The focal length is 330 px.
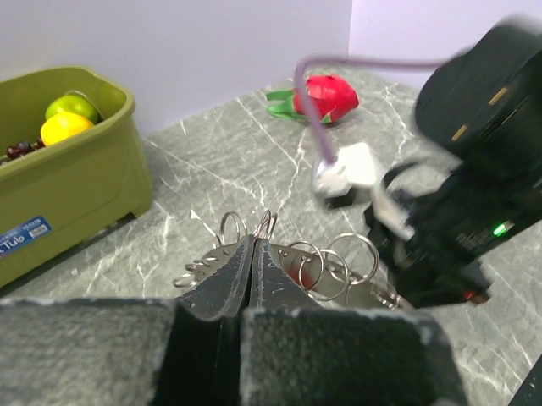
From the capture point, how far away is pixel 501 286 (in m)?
0.38

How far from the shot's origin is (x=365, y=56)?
0.89m

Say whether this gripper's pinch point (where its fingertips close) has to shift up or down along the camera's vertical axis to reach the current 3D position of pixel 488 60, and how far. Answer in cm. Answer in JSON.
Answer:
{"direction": "up", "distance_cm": 8.8}

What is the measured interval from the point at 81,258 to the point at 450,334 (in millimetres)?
471

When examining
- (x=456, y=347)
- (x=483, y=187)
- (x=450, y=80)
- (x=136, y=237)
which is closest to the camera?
(x=450, y=80)

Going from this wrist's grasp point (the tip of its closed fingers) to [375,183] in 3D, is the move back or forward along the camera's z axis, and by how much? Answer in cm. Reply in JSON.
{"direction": "forward", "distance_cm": 7.8}

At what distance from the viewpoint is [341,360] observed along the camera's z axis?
0.03 meters

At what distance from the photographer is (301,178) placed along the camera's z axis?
1.821 feet

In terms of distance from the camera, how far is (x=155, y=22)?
0.60m

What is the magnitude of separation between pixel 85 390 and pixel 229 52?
0.78 metres

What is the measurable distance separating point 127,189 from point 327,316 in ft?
1.58

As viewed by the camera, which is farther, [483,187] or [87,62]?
[87,62]

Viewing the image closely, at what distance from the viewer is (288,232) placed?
469mm

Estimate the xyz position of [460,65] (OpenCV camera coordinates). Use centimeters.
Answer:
(10.0, -7.3, 17.2)

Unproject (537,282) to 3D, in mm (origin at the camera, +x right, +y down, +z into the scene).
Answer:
(314, 90, 385)

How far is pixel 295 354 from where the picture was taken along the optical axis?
0.101ft

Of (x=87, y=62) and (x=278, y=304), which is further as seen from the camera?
(x=87, y=62)

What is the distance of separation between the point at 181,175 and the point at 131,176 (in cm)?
12.6

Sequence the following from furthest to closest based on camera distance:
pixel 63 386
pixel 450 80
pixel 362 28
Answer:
pixel 362 28 > pixel 450 80 > pixel 63 386

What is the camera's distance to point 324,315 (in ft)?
0.11

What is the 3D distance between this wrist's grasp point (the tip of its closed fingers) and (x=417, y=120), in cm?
11.7

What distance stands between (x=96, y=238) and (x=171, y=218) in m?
0.11

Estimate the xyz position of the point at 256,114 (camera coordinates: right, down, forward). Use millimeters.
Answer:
(-30, -198, 726)

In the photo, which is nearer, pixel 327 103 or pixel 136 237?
pixel 136 237

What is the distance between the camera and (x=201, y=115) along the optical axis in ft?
2.43

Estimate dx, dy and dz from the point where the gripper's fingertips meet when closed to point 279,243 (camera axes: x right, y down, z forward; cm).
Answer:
(1.8, 3.4, 30.6)

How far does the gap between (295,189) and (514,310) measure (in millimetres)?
320
